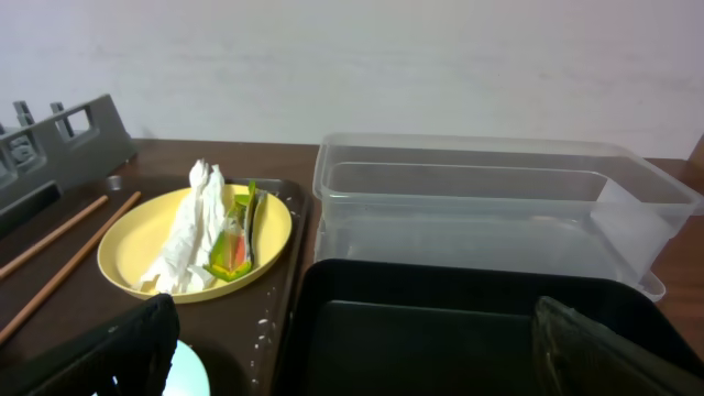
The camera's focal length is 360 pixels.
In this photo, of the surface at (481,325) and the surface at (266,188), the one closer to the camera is the surface at (481,325).
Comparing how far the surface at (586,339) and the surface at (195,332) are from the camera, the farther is the surface at (195,332).
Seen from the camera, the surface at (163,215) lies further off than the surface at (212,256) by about 0.070 meters.
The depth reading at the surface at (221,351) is 0.267 meters.
